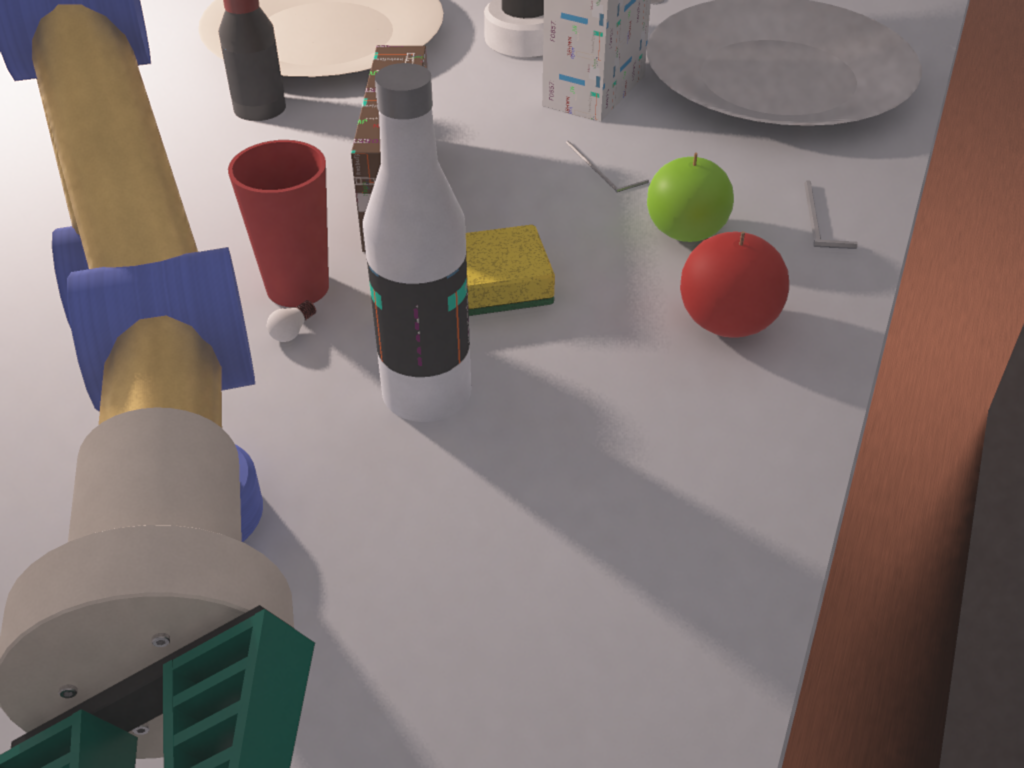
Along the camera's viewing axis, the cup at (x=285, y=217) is 75.6 cm out.
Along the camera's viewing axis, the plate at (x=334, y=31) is 112.9 cm out.
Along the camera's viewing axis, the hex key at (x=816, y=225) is 88.3 cm out.
